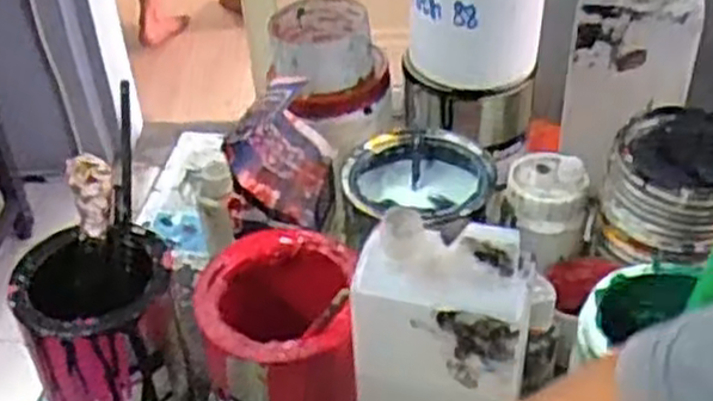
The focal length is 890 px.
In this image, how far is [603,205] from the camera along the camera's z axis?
690mm

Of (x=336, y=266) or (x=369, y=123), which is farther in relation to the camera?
(x=369, y=123)

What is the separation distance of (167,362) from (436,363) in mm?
212

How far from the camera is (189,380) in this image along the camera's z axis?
66.7cm

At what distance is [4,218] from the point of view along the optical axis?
7.062 feet

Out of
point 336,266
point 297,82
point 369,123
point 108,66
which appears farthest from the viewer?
point 108,66

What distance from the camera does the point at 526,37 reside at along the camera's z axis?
2.383 ft

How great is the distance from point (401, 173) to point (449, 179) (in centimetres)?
3.8

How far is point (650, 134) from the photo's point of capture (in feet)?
2.251

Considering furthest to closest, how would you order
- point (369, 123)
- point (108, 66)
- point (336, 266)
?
point (108, 66) > point (369, 123) > point (336, 266)

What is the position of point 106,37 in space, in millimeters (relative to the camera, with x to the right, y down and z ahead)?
(-627, -410, 2212)

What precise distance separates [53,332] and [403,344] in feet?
0.756

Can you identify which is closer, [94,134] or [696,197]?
[696,197]

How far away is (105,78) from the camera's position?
2.197m

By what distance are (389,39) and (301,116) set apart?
142.4 cm

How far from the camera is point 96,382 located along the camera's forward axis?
59.6cm

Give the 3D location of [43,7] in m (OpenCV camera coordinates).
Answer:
(-0.722, -0.445, 2.021)

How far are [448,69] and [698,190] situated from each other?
0.222 meters

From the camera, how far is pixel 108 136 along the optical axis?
229.5cm

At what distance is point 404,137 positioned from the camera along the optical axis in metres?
0.685

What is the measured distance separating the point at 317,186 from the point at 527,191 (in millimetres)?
162

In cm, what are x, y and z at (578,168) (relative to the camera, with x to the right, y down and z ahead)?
(17.6, -2.5, 72.0)

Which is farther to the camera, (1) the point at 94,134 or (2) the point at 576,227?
(1) the point at 94,134
